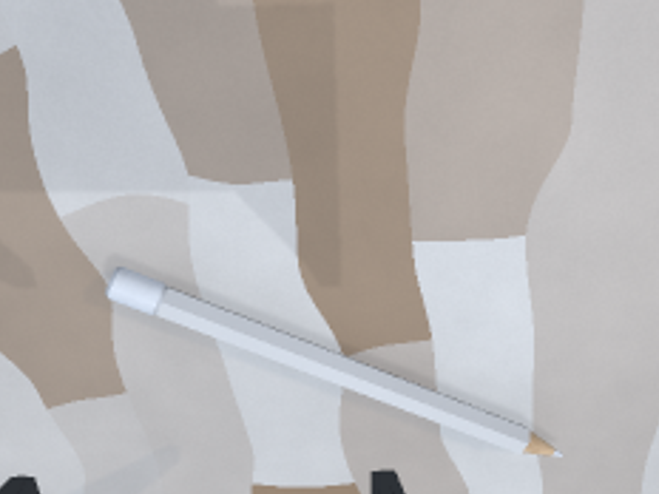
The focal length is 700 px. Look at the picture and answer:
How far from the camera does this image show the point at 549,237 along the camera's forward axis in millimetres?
171

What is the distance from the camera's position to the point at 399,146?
0.530 feet

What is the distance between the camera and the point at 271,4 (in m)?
0.148

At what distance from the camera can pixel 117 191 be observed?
0.169m

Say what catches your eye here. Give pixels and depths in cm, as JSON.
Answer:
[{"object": "pencil", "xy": [319, 361], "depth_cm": 18.2}]

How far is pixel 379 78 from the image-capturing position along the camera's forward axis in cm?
15.4

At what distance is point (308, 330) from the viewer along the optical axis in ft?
0.612

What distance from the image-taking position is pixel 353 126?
0.160 m

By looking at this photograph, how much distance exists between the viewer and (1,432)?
20.8 centimetres
